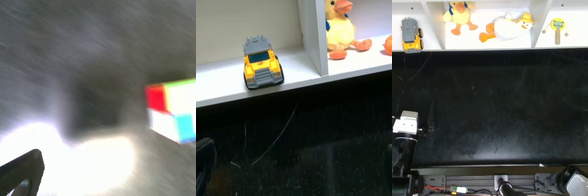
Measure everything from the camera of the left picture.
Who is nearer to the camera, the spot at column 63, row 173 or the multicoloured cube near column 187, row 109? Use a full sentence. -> Comparing how far the spot at column 63, row 173 and the multicoloured cube near column 187, row 109 are from the camera, the nearer is the multicoloured cube near column 187, row 109.
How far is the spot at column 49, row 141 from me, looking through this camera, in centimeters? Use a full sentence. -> The camera is separated from the spot at column 49, row 141 by 19.5 cm.
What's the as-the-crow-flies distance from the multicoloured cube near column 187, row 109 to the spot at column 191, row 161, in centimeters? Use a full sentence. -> From the multicoloured cube near column 187, row 109 to the spot at column 191, row 161 it is 9.2 cm.
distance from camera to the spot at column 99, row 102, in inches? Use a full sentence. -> From the lens, the spot at column 99, row 102 is about 7.8 in away.
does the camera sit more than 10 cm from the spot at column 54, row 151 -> Yes.
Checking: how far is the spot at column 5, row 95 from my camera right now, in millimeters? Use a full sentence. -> Seen from the camera, the spot at column 5, row 95 lies at a depth of 192 mm.
